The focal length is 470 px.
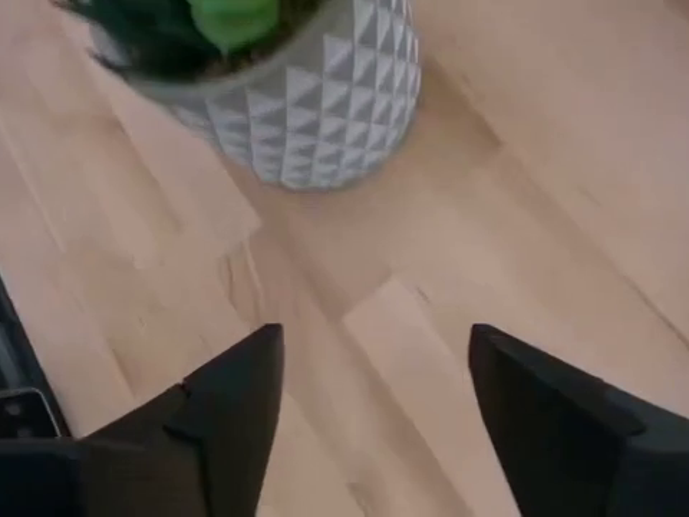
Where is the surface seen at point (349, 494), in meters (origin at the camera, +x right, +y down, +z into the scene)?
(0.003, 0.130, 0.257)

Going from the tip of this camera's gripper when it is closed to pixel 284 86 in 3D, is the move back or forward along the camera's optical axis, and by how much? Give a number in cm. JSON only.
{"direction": "forward", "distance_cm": 6.7}

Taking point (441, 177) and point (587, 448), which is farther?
point (441, 177)

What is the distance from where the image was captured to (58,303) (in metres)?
0.335

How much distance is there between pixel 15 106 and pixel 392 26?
13.50 inches

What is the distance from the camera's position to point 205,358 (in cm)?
29.4

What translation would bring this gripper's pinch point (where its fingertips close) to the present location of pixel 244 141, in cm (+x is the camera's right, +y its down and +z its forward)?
(-5.4, -7.2, 10.2)

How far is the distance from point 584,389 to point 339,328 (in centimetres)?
20.5

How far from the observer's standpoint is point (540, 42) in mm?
266

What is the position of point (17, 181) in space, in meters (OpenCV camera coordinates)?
(-0.259, -0.061, 0.365)

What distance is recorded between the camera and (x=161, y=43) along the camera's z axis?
0.522 feet

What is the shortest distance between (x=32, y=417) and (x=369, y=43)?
1.000 feet

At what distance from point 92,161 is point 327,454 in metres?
0.269

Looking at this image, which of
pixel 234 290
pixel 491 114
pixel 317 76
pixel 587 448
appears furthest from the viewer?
pixel 234 290

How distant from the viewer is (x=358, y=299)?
0.273 meters

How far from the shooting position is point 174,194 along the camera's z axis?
320 mm

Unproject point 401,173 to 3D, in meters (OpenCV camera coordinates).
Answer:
(0.033, -0.050, 0.277)

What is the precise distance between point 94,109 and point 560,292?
1.143ft

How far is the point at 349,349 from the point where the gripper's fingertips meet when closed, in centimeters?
16.4

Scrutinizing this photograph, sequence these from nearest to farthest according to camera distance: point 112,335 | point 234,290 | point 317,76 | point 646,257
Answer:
point 317,76, point 646,257, point 234,290, point 112,335

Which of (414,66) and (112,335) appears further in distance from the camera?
(112,335)

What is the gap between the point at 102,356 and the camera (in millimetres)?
317

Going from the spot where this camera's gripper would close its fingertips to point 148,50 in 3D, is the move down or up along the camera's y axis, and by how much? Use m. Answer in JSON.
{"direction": "up", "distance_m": 0.091}

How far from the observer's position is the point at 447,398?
0.822 ft

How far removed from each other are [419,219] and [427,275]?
1.28 inches

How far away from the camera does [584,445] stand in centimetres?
6.6

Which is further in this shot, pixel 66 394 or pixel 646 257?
pixel 66 394
